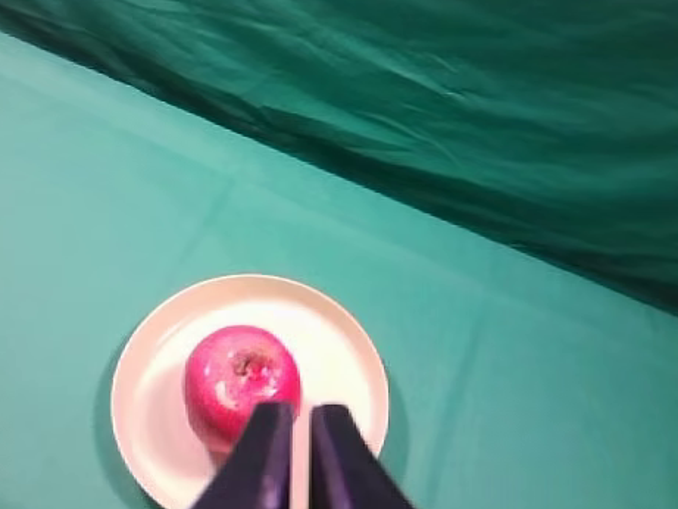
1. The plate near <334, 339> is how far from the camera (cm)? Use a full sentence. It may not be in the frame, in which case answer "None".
Measured from the camera, the plate near <334, 339> is 56.9 centimetres away.
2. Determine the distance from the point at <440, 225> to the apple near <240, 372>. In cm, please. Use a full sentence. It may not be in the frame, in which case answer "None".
Going straight from the point at <440, 225> to the apple near <240, 372> covers 22.5 centimetres.
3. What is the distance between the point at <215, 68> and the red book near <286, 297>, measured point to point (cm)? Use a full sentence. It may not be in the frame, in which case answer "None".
None
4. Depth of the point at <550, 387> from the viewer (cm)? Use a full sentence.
Measured from the camera, the point at <550, 387> is 58.0 centimetres away.
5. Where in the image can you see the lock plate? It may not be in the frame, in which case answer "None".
None
